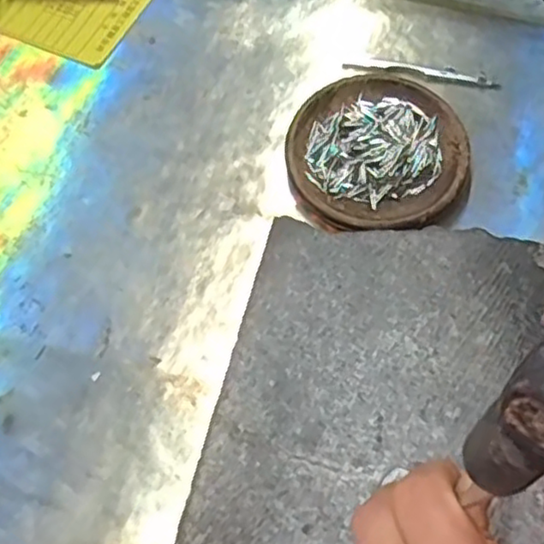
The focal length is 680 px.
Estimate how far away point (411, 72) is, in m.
0.474
